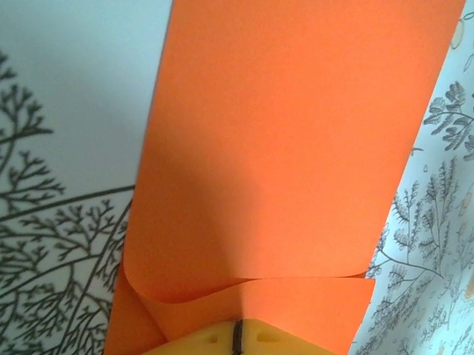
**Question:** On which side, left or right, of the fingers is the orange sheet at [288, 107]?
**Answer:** right

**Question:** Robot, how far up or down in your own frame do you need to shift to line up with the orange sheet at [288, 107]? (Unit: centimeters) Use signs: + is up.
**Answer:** 5.9

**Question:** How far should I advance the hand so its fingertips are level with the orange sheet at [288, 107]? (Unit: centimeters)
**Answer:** 1.5

